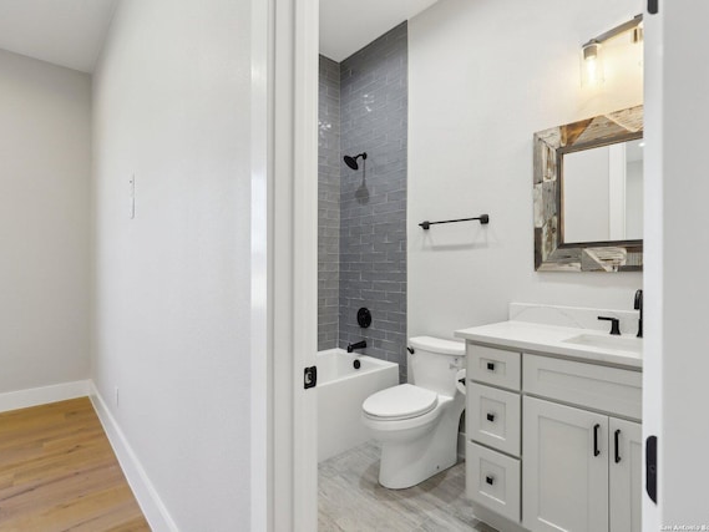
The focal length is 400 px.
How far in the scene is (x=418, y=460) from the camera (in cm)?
211

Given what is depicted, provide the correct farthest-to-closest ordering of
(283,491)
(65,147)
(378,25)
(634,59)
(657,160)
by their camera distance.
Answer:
(65,147)
(378,25)
(634,59)
(283,491)
(657,160)

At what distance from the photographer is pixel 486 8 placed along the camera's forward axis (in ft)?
7.49

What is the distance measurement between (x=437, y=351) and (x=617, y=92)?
5.15 feet

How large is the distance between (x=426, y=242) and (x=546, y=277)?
32.4 inches

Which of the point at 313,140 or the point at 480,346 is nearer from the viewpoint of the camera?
the point at 313,140

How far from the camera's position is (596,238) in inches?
72.9

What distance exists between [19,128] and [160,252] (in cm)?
260

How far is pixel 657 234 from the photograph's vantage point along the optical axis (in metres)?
0.34

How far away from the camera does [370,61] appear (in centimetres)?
308

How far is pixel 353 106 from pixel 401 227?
1.17 m

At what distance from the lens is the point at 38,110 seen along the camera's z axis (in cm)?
333

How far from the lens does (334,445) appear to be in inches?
97.0

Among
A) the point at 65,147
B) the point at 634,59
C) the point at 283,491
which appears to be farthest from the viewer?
the point at 65,147

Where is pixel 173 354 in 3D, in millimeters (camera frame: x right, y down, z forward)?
(-715, 351, 1599)

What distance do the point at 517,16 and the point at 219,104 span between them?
1816 millimetres

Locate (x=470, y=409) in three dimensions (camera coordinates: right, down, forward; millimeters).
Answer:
(532, 655, 1795)

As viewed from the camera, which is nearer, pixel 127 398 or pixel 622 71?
pixel 622 71

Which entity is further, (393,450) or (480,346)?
(393,450)

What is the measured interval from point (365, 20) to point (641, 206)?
84.9 inches

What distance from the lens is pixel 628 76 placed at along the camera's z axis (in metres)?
1.73

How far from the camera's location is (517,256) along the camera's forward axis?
7.03ft

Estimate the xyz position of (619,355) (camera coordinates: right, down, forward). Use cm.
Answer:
(91, 31, 133)
